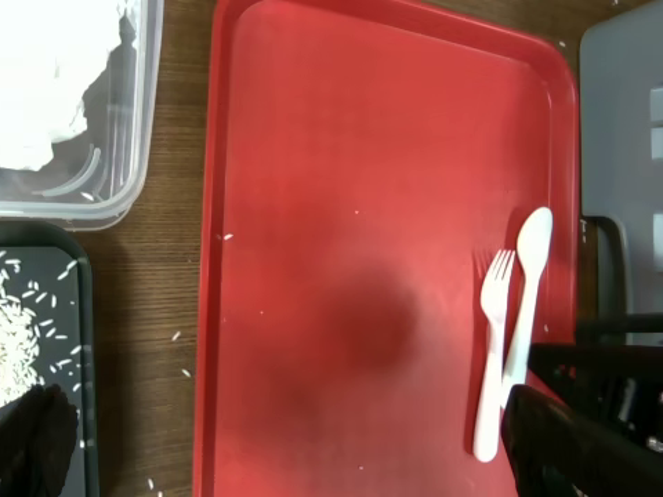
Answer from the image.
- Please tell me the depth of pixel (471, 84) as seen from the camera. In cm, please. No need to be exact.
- 35 centimetres
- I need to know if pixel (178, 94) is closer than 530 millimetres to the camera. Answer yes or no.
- Yes
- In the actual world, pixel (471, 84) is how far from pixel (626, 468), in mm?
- 334 millimetres
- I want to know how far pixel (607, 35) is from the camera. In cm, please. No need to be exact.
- 39 centimetres
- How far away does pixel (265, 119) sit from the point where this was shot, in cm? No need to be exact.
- 28 centimetres
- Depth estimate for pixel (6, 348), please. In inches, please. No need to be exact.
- 8 inches
